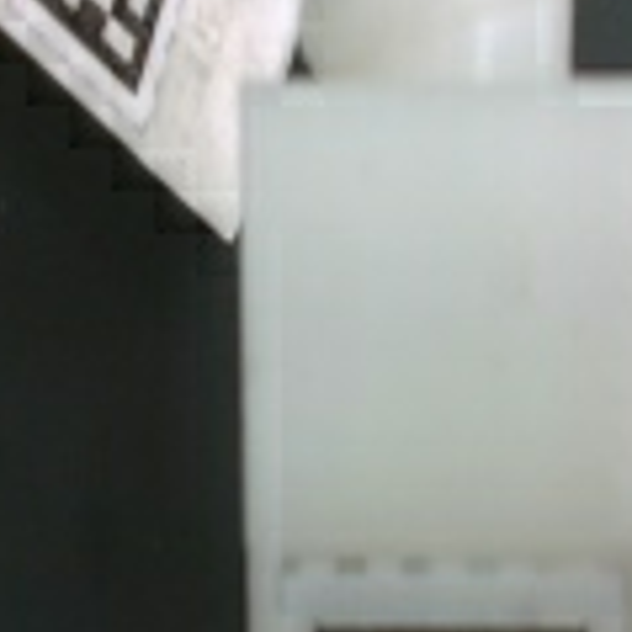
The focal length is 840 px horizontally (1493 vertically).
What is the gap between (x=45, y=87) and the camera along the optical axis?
7.12 inches

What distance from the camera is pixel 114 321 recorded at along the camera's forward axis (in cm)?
18.5

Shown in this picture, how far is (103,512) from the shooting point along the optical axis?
18.9cm

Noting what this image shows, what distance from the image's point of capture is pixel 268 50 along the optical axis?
15.0 centimetres

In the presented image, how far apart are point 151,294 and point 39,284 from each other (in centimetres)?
2.3

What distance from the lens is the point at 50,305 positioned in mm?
185

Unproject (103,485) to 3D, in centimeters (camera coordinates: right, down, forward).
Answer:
(-4.7, 2.1, 18.8)

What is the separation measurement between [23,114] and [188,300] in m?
0.04

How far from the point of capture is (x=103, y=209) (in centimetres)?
18.3

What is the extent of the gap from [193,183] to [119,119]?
0.01 metres

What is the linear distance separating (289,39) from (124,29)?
2.8 cm

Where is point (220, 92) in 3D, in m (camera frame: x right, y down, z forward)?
(-0.017, -0.022, 0.151)

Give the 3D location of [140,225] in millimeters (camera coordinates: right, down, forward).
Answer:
(-37, -11, 183)

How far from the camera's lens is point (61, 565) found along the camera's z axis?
190mm

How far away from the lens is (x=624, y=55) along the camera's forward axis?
0.18 meters

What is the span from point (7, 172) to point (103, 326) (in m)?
0.03

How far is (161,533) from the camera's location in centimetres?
18.9
